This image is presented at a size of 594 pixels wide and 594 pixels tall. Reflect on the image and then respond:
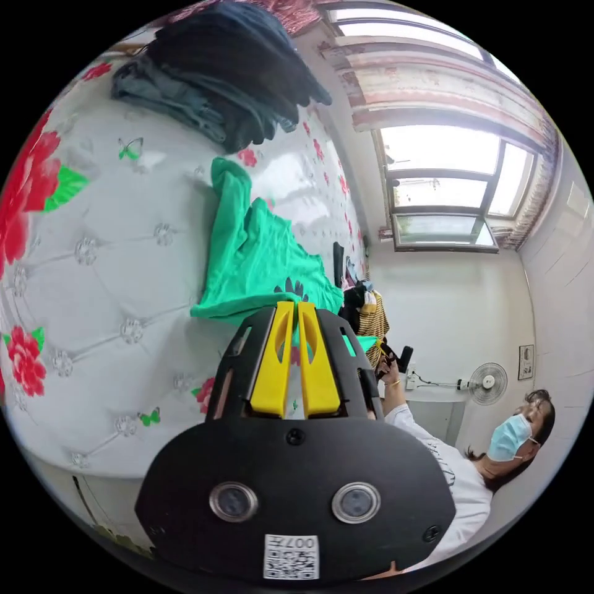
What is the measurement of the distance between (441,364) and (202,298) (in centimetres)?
251.5

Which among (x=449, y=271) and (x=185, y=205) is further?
(x=449, y=271)

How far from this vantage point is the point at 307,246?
2.095 feet

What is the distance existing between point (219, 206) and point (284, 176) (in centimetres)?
35.0

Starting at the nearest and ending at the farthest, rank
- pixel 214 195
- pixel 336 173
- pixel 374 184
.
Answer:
pixel 214 195, pixel 336 173, pixel 374 184

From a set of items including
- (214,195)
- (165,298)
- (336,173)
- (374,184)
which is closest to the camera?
(165,298)

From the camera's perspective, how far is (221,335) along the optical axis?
11.91 inches

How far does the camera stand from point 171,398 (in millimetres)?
200

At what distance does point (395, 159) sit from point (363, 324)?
187.8cm

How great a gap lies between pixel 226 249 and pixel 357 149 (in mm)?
1716

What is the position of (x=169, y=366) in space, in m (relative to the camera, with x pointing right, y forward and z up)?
(-0.194, 0.209, -0.096)

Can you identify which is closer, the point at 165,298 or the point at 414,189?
the point at 165,298

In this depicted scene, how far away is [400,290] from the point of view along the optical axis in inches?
85.16

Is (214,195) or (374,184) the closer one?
(214,195)

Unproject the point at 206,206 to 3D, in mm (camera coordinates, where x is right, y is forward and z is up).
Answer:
(-167, 261, 173)

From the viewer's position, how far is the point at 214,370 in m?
0.283

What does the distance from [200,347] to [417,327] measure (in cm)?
240.5

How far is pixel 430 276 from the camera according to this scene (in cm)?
197.8

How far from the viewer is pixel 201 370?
0.258 meters

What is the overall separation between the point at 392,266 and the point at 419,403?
1.909 m

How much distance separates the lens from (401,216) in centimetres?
202.4

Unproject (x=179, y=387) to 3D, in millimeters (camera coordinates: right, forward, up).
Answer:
(-190, 217, -135)

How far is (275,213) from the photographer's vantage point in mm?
450
